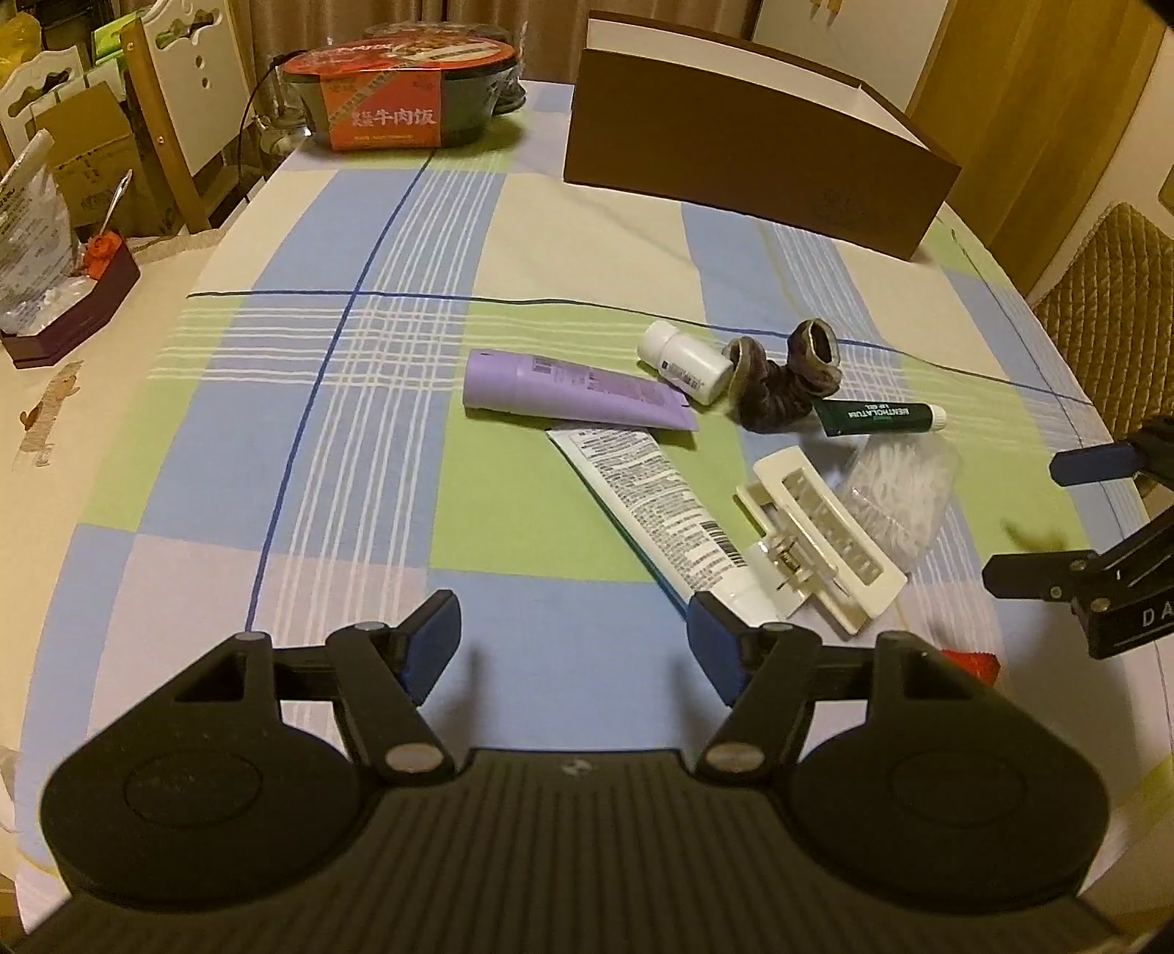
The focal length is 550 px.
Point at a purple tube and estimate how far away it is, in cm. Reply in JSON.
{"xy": [536, 385], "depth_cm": 24.4}
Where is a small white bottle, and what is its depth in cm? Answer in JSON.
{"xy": [687, 362], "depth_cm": 27.1}
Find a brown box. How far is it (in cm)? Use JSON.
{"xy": [682, 114], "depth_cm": 34.5}
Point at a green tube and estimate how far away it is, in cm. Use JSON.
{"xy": [841, 419], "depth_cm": 24.3}
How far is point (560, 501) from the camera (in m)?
0.238
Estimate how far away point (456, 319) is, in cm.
29.7
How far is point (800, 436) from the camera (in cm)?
28.0
